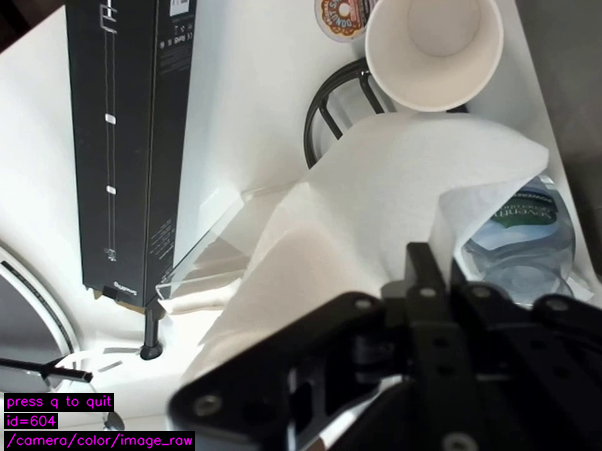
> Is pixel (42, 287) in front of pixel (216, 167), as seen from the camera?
no
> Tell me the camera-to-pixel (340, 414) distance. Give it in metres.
0.113 metres
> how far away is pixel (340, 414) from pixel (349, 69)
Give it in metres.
0.375 metres
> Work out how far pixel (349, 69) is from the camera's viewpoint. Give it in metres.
0.432 metres
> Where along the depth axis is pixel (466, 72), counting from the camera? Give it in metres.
0.353 metres
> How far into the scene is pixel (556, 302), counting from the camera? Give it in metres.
0.115 metres
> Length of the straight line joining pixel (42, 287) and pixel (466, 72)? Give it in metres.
0.710 metres
